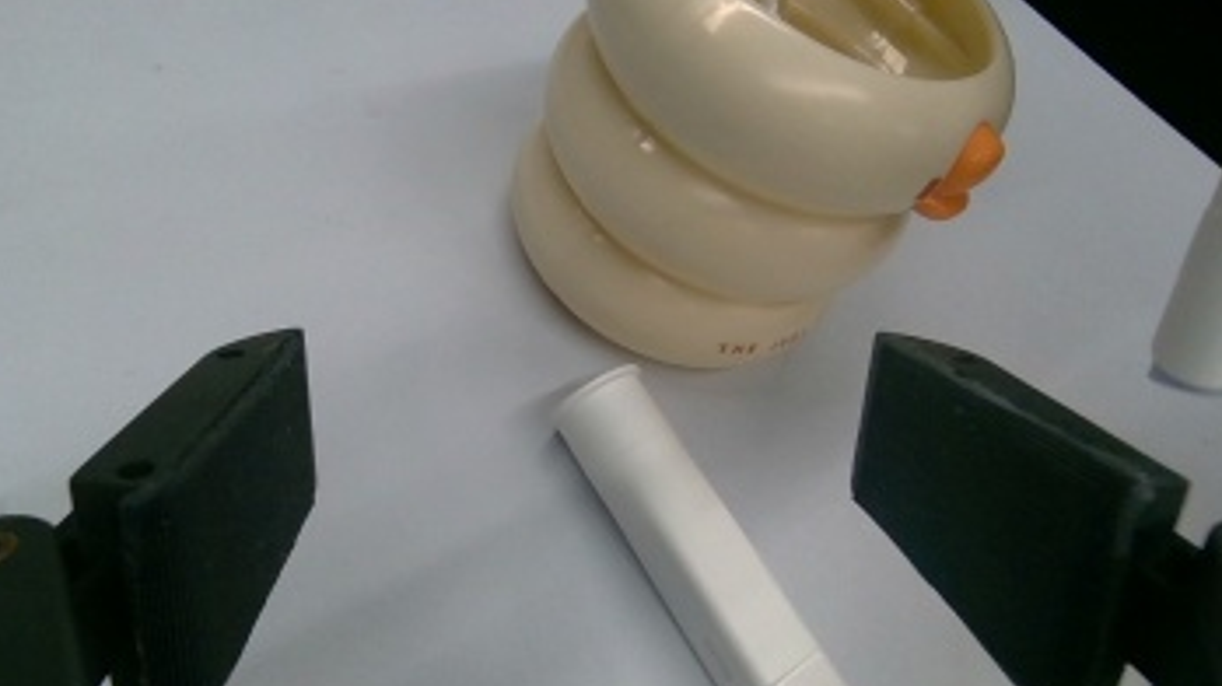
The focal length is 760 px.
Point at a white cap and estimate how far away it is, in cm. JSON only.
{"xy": [695, 558], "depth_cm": 16.6}
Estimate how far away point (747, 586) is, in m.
0.166
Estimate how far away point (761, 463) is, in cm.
21.3
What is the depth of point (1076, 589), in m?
0.074
